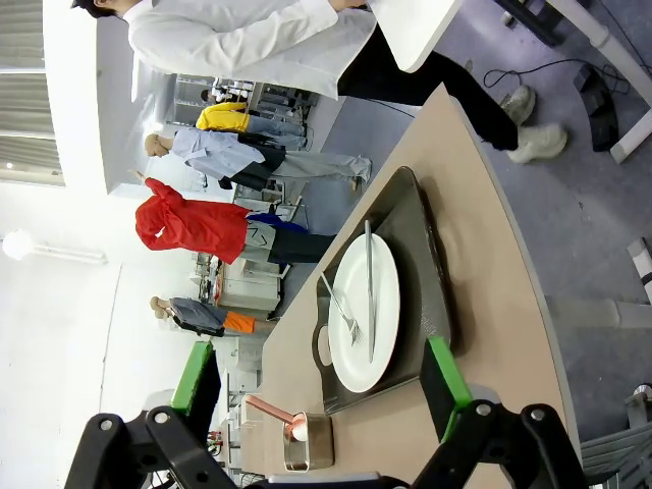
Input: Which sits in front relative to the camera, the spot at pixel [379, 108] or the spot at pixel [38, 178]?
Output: the spot at pixel [379, 108]
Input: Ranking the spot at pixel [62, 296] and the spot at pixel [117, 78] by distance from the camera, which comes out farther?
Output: the spot at pixel [62, 296]
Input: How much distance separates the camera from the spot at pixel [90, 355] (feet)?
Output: 14.5ft
